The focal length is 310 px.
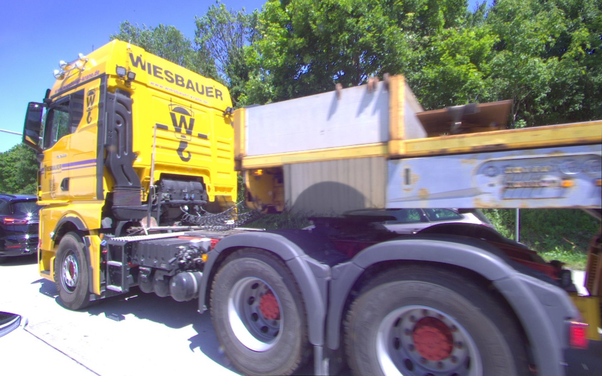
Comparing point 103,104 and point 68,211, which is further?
point 68,211

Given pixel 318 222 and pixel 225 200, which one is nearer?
pixel 318 222

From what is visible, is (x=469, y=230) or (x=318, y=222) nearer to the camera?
(x=318, y=222)

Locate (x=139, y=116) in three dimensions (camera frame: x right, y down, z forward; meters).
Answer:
(-2.28, -1.05, 4.34)

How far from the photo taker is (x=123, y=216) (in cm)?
409

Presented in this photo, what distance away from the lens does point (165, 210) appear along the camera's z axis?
4660mm

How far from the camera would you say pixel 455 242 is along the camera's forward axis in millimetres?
3224

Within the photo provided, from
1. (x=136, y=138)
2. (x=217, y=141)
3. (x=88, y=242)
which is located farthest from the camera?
(x=217, y=141)

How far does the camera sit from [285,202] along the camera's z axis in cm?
292

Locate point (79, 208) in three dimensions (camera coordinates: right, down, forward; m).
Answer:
(-3.02, 0.20, 4.18)

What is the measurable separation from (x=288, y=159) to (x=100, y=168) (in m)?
2.93

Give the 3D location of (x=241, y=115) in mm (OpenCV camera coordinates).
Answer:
(-517, -651, 2647)

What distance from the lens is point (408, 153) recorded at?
1.94 meters

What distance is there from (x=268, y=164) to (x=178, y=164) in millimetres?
2960

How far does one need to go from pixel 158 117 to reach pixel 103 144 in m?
0.92

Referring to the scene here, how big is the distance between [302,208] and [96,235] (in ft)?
9.68

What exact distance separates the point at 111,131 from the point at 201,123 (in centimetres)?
154

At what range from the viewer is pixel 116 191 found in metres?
4.08

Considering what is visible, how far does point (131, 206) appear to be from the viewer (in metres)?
4.20

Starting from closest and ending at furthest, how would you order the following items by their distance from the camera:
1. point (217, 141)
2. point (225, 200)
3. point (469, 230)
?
point (469, 230)
point (217, 141)
point (225, 200)

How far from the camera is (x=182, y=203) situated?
4.82m

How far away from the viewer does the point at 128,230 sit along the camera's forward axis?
404cm

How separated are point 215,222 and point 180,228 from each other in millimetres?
524
